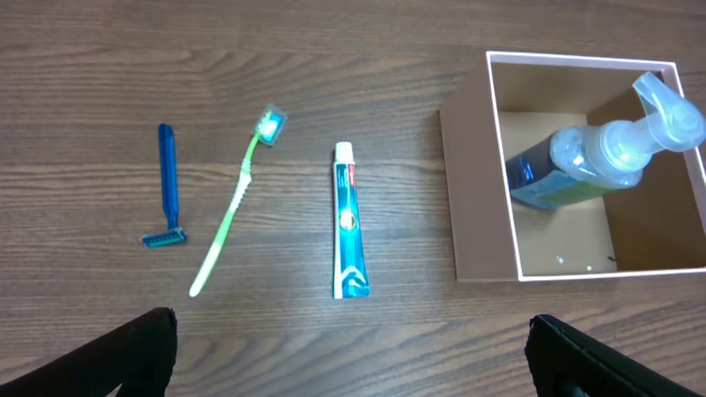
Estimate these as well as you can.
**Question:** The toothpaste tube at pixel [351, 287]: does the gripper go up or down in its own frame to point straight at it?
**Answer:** down

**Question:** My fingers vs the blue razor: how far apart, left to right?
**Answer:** left: 15.7 cm

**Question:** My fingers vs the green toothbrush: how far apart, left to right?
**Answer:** left: 8.2 cm

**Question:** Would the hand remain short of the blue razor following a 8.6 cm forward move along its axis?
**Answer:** yes

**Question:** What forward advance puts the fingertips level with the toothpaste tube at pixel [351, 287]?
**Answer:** 18.3 cm

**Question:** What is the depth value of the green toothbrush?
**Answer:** 34.4 cm

